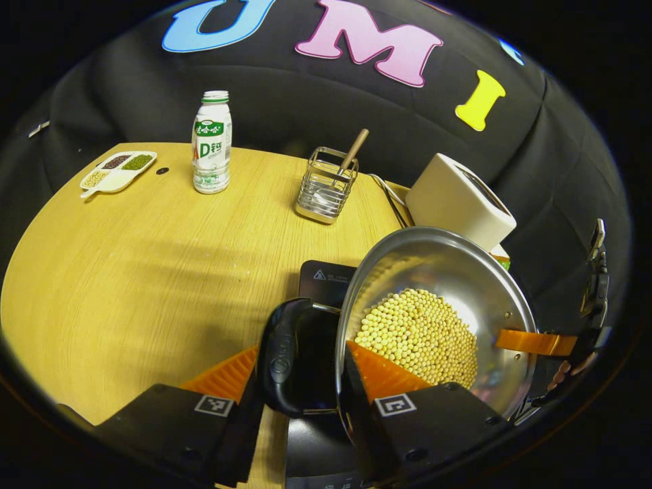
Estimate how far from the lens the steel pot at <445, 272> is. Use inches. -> 9.4in.
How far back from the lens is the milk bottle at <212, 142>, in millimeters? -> 250mm.
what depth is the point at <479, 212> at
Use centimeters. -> 26.8cm.
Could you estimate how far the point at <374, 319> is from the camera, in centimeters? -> 20.1cm.
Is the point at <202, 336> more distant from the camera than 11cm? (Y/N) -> Y.
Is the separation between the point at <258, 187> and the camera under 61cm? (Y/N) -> Y.
